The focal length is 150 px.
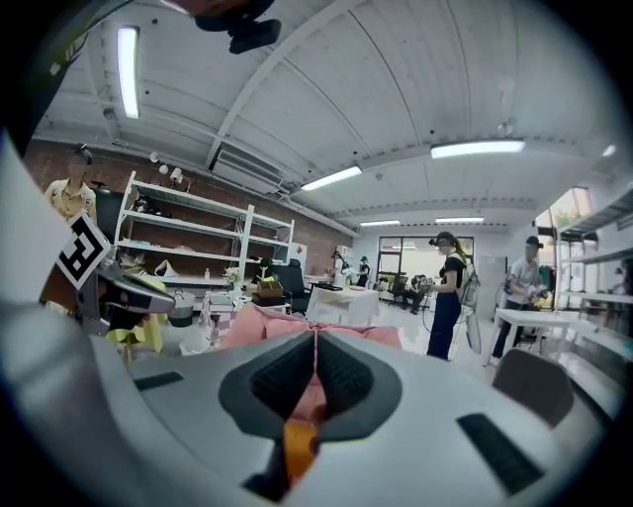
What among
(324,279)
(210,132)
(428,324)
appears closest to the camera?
(210,132)

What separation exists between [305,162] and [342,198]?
1.569 m

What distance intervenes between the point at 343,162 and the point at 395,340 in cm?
262.0

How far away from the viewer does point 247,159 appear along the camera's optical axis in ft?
6.866

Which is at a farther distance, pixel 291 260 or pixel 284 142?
pixel 291 260

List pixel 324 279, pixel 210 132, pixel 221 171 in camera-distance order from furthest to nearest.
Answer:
1. pixel 324 279
2. pixel 221 171
3. pixel 210 132

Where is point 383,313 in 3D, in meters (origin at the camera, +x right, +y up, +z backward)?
(1.681, -1.516, -3.536)

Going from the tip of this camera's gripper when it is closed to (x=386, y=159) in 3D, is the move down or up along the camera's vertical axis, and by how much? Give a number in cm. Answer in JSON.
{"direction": "up", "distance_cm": 145.8}

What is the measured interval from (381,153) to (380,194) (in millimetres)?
1362

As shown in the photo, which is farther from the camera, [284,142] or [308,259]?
[308,259]

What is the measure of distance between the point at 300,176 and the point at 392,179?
6.016 feet

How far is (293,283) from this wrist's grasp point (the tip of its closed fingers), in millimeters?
2444

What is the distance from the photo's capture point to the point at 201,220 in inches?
89.39

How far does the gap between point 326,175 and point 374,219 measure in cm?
272.8

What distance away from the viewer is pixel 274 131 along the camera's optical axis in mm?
1697

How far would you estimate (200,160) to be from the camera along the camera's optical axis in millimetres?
2137

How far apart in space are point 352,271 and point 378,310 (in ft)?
2.297

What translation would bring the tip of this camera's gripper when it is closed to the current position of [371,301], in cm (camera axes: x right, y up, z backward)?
(69.9, -55.5, -172.8)

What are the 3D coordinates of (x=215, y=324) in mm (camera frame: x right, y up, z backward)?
(-716, -482, -858)

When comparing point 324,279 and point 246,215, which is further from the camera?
point 324,279

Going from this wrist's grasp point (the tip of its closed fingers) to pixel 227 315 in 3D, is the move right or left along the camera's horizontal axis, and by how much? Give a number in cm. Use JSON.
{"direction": "left", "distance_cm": 63.2}

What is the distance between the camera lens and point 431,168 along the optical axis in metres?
1.933

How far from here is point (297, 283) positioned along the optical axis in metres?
2.518

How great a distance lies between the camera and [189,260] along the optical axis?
216.8cm

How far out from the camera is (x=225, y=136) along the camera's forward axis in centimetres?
164.9

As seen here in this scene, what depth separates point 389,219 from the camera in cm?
415.4

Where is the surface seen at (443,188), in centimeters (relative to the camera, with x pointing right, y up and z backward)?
(253.4, 134.1, -234.0)
